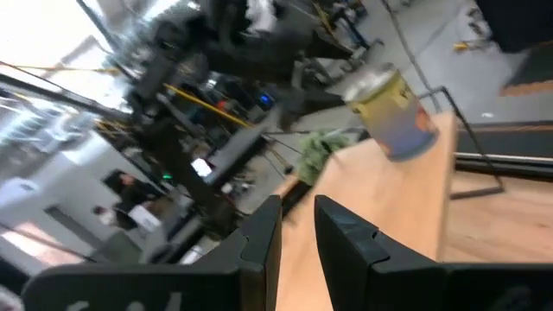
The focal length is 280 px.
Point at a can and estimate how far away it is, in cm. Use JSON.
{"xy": [381, 98], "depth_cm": 29.1}
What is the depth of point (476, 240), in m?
0.356
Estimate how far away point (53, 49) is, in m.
3.046
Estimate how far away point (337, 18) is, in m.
4.102
